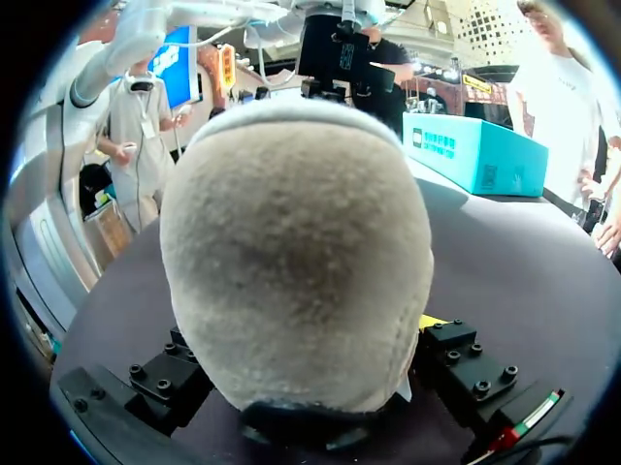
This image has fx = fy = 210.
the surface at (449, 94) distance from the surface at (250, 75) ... 593.9 cm.
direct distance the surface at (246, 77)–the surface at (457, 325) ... 684.8 cm.
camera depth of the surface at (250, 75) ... 453.3 cm.
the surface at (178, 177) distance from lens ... 4.3 cm.
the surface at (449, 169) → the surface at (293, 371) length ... 45.5 cm.
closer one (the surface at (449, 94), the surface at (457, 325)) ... The surface at (457, 325).
